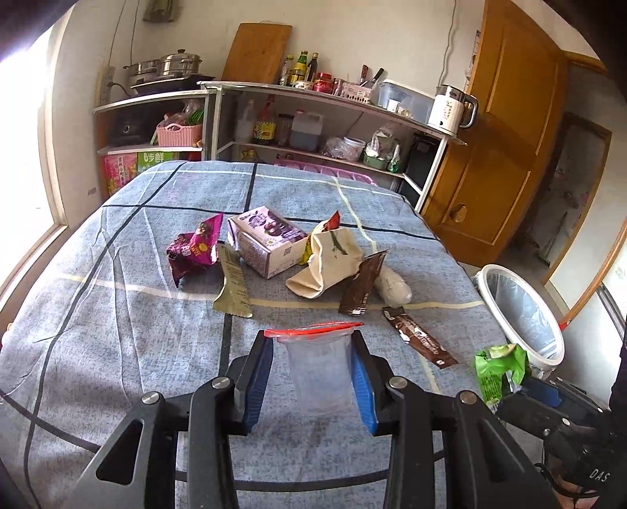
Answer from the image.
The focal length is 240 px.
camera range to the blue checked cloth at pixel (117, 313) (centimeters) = 16
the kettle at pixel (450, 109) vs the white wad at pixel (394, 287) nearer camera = white wad
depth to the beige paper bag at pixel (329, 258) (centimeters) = 22
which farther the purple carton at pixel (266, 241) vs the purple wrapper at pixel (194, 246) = purple carton
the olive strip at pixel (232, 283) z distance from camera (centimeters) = 20
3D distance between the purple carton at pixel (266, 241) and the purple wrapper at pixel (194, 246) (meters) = 0.07
